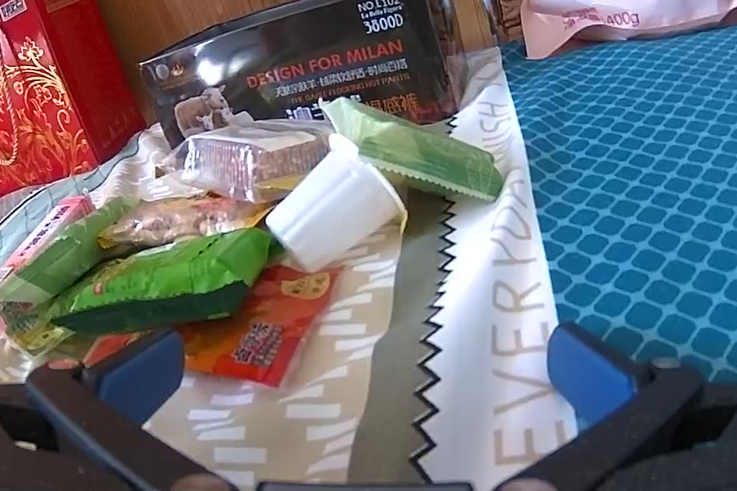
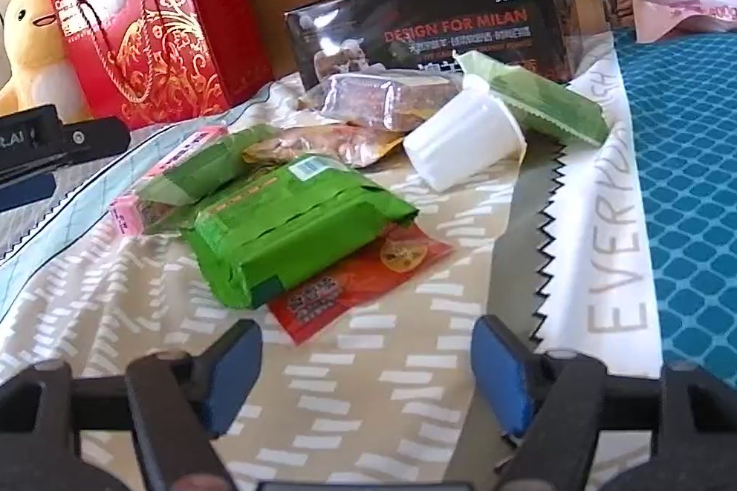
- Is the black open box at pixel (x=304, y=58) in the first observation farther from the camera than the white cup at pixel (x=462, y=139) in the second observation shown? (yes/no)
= yes
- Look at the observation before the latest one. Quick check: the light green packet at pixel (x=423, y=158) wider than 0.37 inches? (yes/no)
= yes
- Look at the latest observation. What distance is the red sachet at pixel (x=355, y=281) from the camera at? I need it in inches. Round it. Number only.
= 8
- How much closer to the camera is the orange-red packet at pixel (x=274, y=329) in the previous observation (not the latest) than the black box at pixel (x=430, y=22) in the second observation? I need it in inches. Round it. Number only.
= 7
